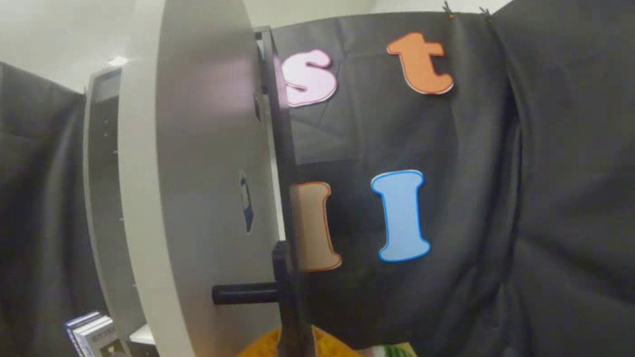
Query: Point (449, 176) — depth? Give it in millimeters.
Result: 864mm.
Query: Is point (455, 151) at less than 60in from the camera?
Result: Yes.
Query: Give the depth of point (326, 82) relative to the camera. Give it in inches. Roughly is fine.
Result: 37in.
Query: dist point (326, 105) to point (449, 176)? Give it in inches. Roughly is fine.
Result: 18in.
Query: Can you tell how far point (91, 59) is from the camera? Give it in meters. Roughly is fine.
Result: 1.76m.
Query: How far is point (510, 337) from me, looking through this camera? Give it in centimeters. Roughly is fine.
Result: 73cm.
